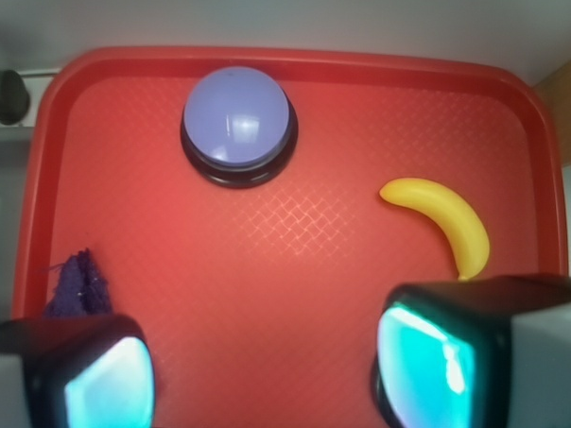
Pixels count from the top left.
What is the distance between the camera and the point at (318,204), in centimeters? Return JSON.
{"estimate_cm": 23.3}
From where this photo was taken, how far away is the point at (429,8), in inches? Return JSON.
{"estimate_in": 8.0}
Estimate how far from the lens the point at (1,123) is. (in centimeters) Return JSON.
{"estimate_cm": 23.8}
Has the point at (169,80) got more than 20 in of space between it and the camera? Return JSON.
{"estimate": false}
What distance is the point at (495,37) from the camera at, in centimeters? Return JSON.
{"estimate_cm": 21.8}
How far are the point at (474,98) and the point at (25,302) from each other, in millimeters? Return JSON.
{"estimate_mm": 378}
